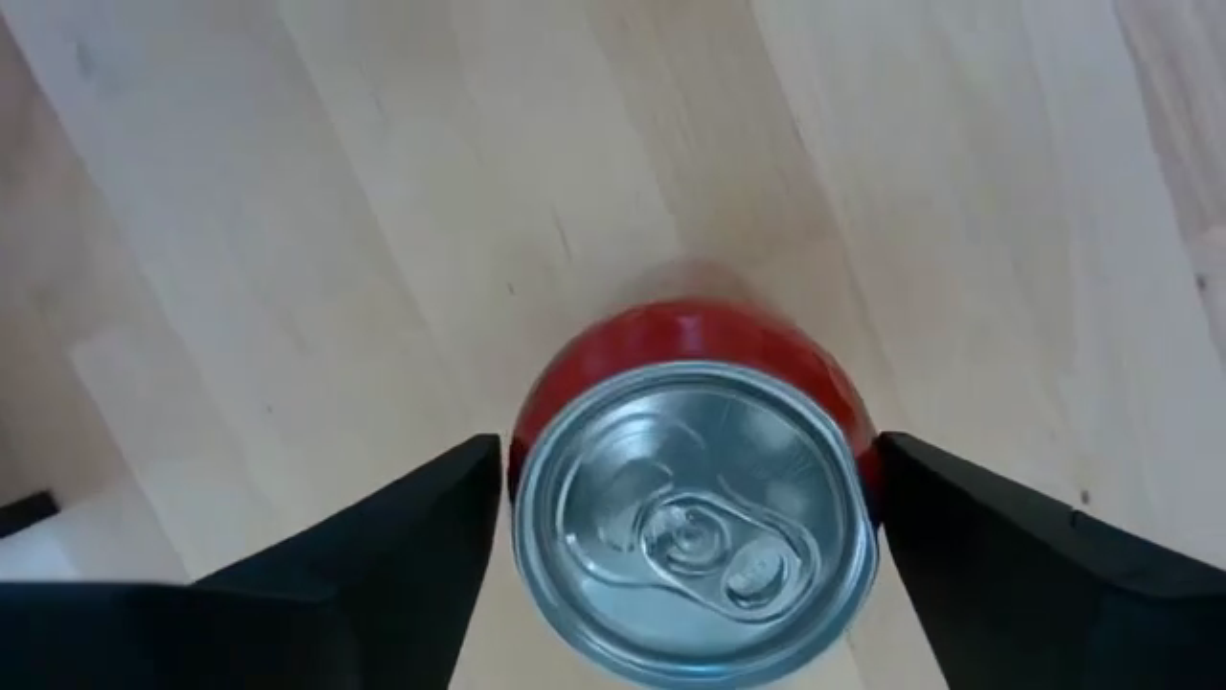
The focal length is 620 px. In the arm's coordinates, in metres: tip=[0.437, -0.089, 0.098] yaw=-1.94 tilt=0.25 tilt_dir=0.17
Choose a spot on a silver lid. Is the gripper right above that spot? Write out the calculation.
Silver lid: at (755, 508)
Where the gripper would land: (675, 460)
Gap right in the image ≈ 0.013 m
Gap up in the image ≈ -0.003 m
Image right, in the arm's axes = (cos(yaw), sin(yaw)) = (cos(-1.94), sin(-1.94)) = (-0.361, -0.933)
Image up, in the arm's axes = (-sin(yaw), cos(yaw)) = (0.933, -0.361)
Move = gap right × image right + gap up × image up = 0.013 × (-0.361, -0.933) + (-0.003) × (0.933, -0.361) = (-0.007, -0.011) m
New position = tip + move = (0.437, -0.089) + (-0.007, -0.011) = (0.430, -0.100) m
Length of the move = √((-0.007)² + (-0.011)²) = 0.013 m
Lined up (within 0.02 m)? 0.013 < 0.02, so yes
